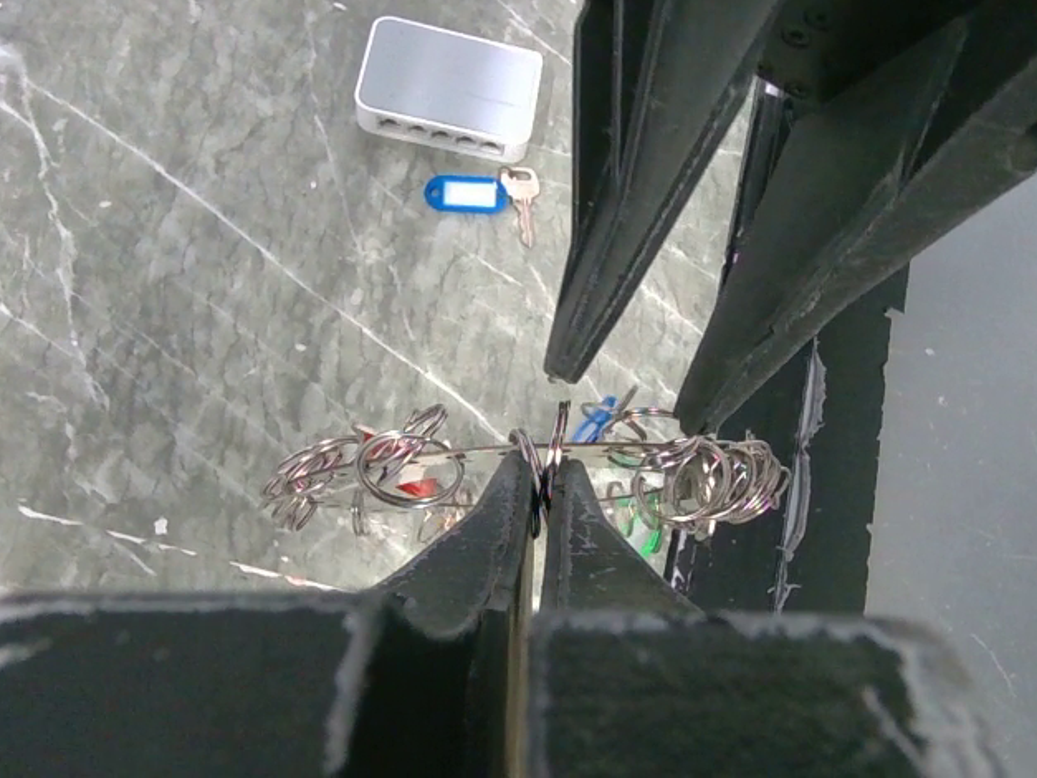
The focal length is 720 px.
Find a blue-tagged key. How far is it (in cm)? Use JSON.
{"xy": [468, 192], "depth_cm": 42.7}
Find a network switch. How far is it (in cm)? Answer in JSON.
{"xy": [445, 86], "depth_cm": 42.3}
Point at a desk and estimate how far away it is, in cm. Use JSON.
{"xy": [131, 315], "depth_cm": 36.9}
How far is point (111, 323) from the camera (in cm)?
36.6
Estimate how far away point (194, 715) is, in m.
0.031
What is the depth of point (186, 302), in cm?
37.7
